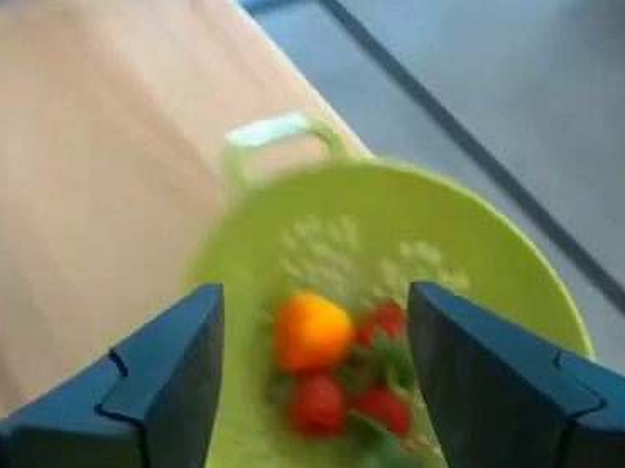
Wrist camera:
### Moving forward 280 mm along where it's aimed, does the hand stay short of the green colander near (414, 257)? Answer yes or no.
no

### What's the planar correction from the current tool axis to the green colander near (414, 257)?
right 52 mm, down 47 mm

